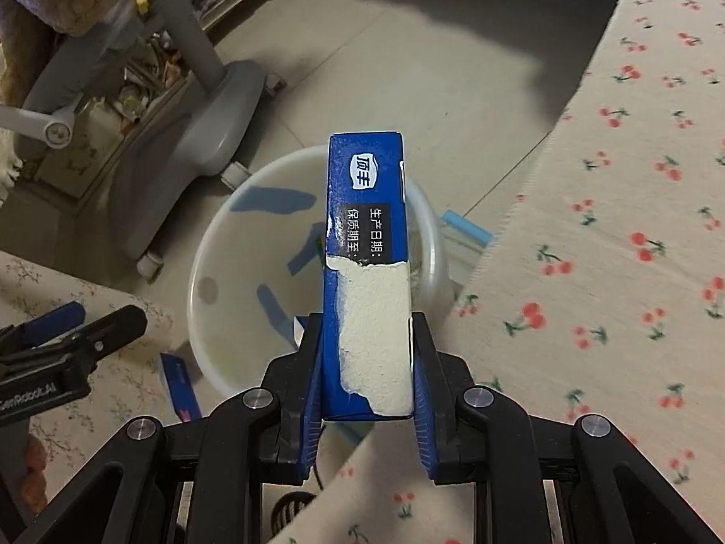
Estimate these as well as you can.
* **the blue box at 366,276 width across:** 1.0in.
